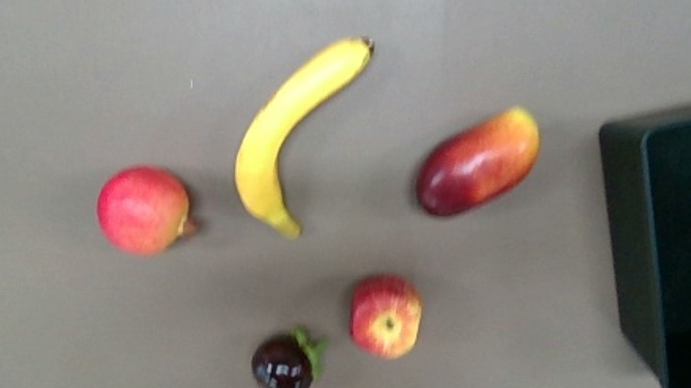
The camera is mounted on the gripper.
Reading the picture downward from its upper edge, which comes last, the apple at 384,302 or the banana?
the apple
To line the red fruit at 145,201 up horizontally with the apple in the image, which way should it slide, left or right?
right
After a horizontal flip of the picture, would the red fruit at 145,201 sit further to the left or right than the apple?
right
If the robot must leave behind whichever item appears nearer the top of the photo, which of the banana or the red fruit at 145,201 does it take?
the red fruit
